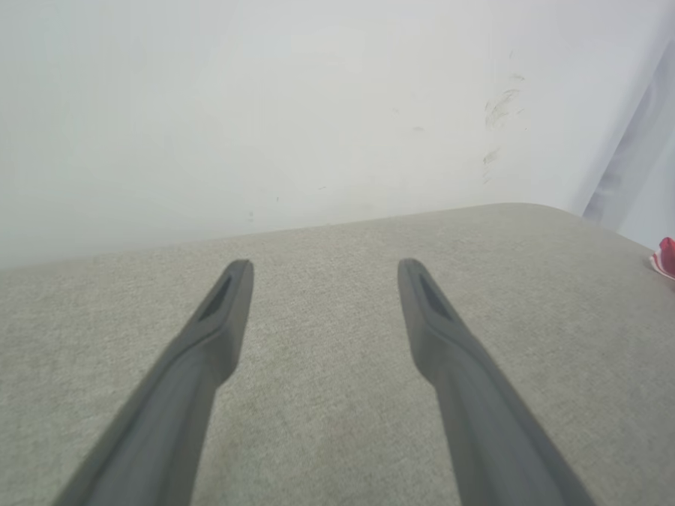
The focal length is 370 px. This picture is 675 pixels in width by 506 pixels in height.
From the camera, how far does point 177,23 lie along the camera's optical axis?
1.202ft

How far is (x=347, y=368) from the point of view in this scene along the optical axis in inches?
8.33

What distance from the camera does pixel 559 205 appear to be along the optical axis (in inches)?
34.32

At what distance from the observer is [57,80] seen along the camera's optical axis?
0.340m

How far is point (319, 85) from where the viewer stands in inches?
18.66

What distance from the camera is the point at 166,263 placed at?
11.52 inches

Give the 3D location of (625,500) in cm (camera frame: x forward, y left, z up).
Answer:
(16.7, -13.4, -11.6)

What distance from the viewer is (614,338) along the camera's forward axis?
271 millimetres

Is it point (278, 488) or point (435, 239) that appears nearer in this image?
point (278, 488)

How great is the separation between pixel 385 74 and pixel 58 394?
1.670ft

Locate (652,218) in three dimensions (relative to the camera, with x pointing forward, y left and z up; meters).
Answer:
(0.851, -0.749, 0.082)

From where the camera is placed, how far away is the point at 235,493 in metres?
0.147

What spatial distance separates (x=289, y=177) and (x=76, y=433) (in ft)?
1.342

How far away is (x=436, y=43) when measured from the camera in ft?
1.730

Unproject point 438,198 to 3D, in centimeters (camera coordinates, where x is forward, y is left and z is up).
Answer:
(68.7, -18.8, 10.4)

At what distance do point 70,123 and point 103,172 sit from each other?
0.059 metres

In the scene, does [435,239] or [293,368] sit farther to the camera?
[435,239]

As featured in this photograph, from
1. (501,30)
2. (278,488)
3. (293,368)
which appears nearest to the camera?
(278,488)

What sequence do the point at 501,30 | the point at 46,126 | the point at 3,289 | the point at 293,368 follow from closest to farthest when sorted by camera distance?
the point at 293,368 < the point at 3,289 < the point at 46,126 < the point at 501,30

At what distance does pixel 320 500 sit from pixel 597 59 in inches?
34.26

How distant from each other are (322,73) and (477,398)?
480 millimetres

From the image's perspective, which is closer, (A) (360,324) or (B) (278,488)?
(B) (278,488)

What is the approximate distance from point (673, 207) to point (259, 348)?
40.86 inches
